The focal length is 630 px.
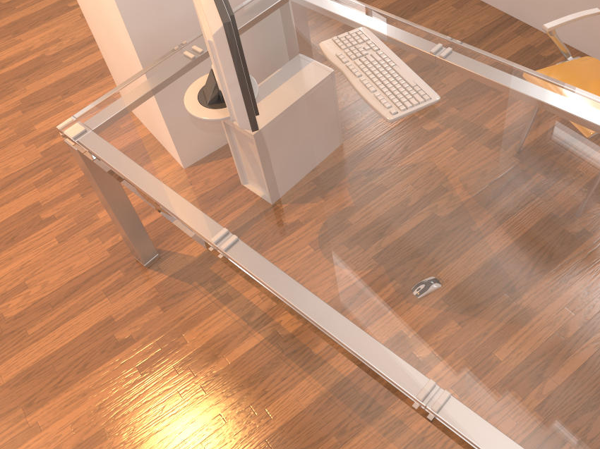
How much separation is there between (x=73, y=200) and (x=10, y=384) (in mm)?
891

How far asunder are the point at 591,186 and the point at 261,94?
3.37 feet

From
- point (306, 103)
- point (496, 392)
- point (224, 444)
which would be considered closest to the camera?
point (496, 392)

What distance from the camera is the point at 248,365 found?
2.26 metres

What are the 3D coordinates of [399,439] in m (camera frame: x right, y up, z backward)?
(0.32, -0.69, -2.02)

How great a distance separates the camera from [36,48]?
12.3 ft

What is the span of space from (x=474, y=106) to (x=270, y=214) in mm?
702

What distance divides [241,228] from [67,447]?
110 centimetres

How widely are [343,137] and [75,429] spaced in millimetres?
1374

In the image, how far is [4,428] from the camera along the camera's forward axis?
2249 mm

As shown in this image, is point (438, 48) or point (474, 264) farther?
point (438, 48)

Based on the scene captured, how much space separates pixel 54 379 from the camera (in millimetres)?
2343

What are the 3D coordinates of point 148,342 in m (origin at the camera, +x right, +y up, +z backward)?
(-0.57, -0.44, -2.38)

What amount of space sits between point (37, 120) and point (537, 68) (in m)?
2.56

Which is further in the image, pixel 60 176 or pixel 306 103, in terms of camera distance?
pixel 60 176

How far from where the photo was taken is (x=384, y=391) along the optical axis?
213cm

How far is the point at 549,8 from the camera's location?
308 centimetres

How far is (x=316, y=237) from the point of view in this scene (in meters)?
1.63

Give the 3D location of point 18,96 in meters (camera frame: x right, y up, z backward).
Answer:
(-1.54, 0.70, -3.46)

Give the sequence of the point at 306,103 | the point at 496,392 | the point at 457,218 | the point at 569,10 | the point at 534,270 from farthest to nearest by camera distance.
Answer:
the point at 569,10 → the point at 306,103 → the point at 457,218 → the point at 534,270 → the point at 496,392

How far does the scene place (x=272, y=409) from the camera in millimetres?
2149

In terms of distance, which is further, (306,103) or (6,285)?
(6,285)

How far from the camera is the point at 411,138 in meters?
1.81
